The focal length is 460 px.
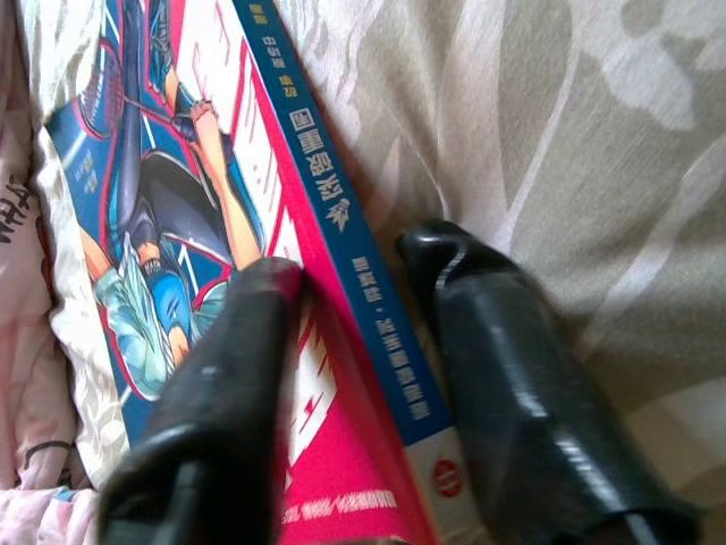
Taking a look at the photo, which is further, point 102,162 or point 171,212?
point 102,162

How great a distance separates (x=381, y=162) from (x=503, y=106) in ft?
0.086

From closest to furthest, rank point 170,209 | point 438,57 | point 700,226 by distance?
point 700,226 → point 438,57 → point 170,209

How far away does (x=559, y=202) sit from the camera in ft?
0.248

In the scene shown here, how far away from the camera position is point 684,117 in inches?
2.50

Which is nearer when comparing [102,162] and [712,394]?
[712,394]

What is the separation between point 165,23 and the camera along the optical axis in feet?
0.467

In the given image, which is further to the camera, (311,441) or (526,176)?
(311,441)

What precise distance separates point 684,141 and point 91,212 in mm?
227

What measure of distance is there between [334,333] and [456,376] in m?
0.027

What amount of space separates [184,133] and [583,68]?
0.112 meters

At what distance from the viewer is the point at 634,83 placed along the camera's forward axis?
0.067 m

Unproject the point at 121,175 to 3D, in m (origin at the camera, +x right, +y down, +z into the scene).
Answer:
(-0.096, -0.037, 0.182)

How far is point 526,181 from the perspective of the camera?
80mm

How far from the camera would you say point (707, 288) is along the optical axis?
0.063 metres

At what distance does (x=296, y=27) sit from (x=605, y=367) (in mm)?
99

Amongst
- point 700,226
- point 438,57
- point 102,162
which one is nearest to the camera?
point 700,226

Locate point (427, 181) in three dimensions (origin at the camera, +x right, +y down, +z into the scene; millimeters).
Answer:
(13, -18, 92)

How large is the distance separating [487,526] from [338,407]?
38 millimetres

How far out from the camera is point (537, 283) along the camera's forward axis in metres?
0.081

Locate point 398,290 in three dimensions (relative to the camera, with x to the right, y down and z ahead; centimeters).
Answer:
(0.8, 0.5, 9.8)

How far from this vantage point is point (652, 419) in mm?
72

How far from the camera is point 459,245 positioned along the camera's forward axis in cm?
8.8
